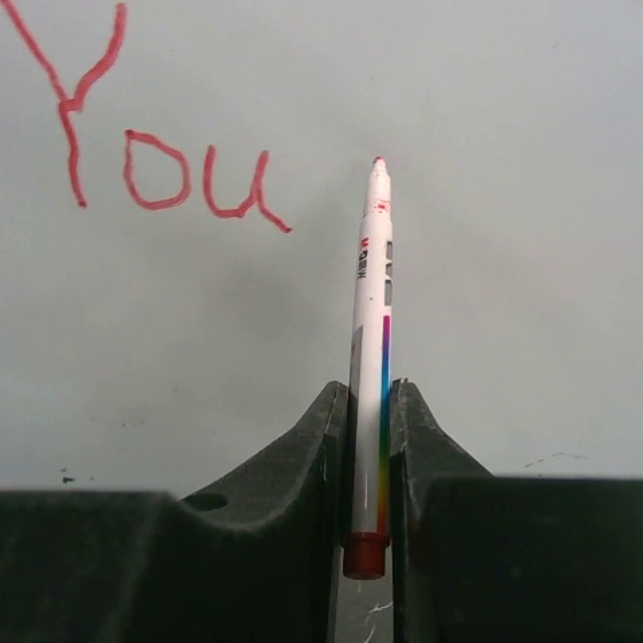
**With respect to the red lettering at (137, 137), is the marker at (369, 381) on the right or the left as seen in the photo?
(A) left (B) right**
B

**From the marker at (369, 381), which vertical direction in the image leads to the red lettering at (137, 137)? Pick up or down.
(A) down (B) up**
B

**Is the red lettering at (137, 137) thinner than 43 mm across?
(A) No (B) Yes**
B

